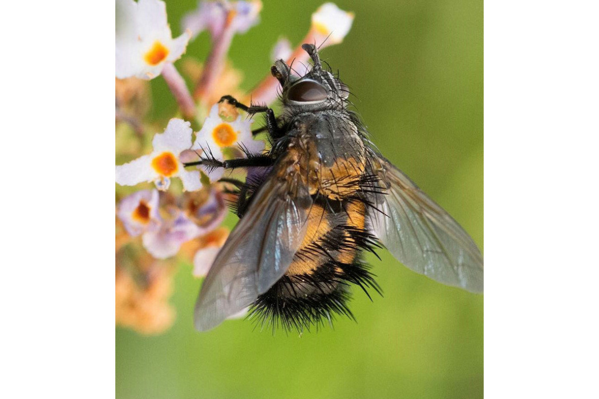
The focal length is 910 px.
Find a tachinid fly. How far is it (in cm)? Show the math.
Position in the image: (322, 214)
Opposite edges: (199, 329), (381, 157)
Apparent span = sqrt((381 - 199)^2 + (329 - 157)^2) = 250 px
Actual span: about 1.2 cm
Distance from the camera = focal length * actual span / apparent span = 910 * 1.2 / 250 = 4.4 cm
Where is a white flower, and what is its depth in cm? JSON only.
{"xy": [163, 160], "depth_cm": 4.3}
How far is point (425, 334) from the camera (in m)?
0.05
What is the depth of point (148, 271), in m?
0.04
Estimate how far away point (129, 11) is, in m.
0.04
